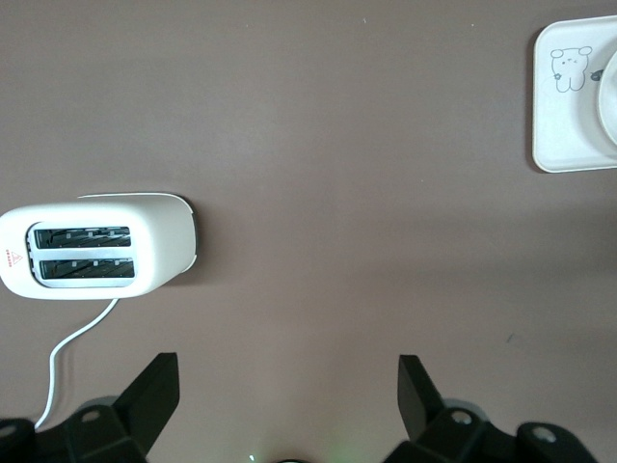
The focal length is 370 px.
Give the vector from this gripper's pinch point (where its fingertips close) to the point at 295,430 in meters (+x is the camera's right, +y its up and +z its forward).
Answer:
(-0.019, -0.295, 0.516)

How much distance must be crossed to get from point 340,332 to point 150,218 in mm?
360

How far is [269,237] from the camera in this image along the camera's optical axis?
624 mm

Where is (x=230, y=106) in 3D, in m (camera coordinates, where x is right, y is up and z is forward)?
(-0.128, 0.205, 0.591)

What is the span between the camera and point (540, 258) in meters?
0.616

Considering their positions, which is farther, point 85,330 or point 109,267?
point 85,330

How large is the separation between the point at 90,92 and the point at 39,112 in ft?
0.304

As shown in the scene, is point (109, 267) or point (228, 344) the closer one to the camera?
point (109, 267)

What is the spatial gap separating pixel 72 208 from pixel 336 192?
374mm

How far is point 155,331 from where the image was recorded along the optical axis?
65.8cm

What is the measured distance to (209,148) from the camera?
1.978 feet

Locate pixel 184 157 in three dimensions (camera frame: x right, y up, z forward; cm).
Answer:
(-20.7, 12.7, 60.7)

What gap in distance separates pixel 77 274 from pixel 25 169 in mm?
234

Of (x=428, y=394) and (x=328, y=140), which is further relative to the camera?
(x=328, y=140)

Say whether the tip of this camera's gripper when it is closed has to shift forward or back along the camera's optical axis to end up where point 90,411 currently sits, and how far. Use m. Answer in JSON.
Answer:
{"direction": "back", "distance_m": 0.059}

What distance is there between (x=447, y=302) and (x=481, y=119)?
0.993 ft

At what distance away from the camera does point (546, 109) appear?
1.887ft

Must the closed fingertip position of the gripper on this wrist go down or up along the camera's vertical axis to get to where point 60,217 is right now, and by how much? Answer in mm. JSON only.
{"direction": "up", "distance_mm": 85}

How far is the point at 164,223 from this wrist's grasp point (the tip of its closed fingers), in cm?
40.4

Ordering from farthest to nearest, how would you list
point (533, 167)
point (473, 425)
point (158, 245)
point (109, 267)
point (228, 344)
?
point (228, 344) > point (533, 167) > point (109, 267) > point (158, 245) > point (473, 425)

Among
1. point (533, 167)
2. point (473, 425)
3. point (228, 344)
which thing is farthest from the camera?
point (228, 344)

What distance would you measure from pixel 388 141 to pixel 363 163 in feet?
0.172

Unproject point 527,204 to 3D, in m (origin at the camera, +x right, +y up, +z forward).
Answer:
(0.352, 0.050, 0.603)

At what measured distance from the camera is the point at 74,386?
0.680m

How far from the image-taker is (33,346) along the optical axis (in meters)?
0.670

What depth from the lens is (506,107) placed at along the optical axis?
1.902 feet

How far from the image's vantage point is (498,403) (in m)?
0.661
